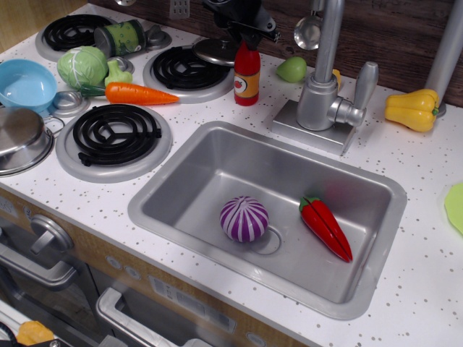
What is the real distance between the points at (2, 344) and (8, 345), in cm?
0.4
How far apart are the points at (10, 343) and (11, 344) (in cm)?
0.1
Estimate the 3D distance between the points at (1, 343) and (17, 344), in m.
0.01
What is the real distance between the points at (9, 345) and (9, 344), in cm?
0.1
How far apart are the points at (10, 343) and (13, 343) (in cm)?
0.2
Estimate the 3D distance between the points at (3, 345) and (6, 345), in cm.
0.2
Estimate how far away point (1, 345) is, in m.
0.26
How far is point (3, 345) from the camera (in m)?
0.26
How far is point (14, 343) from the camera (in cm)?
26.2
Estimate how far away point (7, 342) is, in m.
0.26
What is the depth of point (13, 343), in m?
0.26
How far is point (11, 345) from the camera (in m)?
0.26
